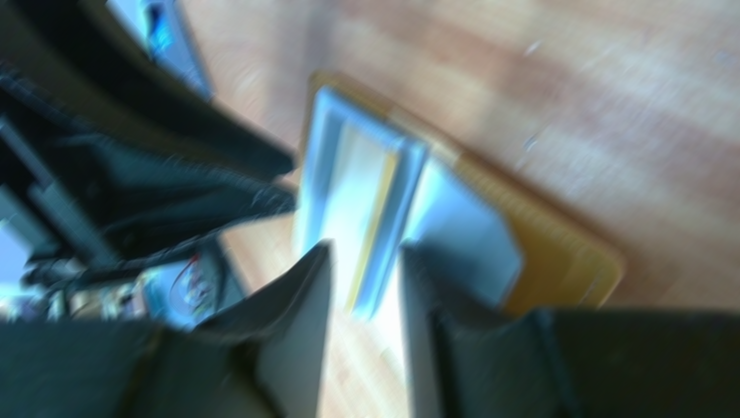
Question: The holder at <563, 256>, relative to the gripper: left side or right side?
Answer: right

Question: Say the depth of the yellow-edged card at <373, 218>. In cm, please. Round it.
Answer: 16

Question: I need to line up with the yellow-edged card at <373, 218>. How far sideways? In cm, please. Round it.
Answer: right 1

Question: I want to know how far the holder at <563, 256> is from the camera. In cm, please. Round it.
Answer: 11

